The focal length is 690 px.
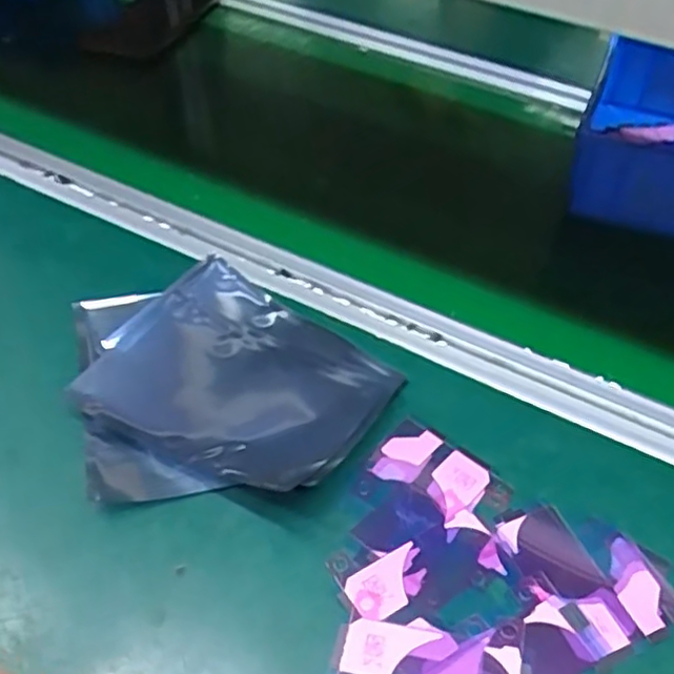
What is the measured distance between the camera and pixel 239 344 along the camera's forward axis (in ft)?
1.32

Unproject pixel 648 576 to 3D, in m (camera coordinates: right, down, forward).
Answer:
(0.146, 0.112, 0.304)

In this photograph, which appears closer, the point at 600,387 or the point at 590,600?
the point at 590,600

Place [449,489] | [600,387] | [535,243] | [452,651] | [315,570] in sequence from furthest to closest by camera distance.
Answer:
[535,243]
[600,387]
[449,489]
[315,570]
[452,651]

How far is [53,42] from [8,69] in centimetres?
9.7

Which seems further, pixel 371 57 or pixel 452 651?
pixel 371 57

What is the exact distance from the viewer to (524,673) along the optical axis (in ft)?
0.88

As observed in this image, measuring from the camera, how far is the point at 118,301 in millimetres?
424

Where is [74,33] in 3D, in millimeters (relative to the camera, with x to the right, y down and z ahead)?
(-261, -294, 772)

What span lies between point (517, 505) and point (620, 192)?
10.57 inches

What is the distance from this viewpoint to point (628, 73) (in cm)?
63.2

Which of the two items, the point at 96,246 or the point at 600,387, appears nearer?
the point at 600,387

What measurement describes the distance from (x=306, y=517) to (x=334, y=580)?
3.8 cm

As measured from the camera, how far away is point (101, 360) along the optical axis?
15.30 inches

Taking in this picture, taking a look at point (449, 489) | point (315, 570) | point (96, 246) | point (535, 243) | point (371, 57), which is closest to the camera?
point (315, 570)

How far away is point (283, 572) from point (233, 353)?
0.14 meters

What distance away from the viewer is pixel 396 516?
12.93 inches

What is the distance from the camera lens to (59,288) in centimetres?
43.8

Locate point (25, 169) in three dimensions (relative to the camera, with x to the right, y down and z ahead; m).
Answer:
(-0.229, -0.117, 0.555)

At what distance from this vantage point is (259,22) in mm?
789

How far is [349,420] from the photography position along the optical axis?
14.26 inches

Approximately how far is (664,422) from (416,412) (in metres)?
0.14

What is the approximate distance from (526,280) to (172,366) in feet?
1.05
